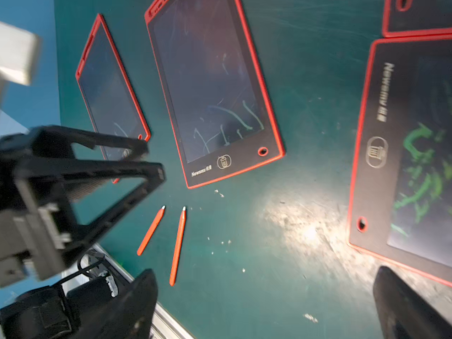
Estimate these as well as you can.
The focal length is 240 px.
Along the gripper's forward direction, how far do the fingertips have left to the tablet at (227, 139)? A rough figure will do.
17 centimetres ahead.
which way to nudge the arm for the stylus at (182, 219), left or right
Easy: left.
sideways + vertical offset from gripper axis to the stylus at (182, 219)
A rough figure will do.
Go 11 centimetres to the left and 12 centimetres down.
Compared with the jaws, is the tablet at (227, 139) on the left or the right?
left
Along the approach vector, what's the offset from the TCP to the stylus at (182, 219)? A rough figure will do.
18 centimetres ahead.
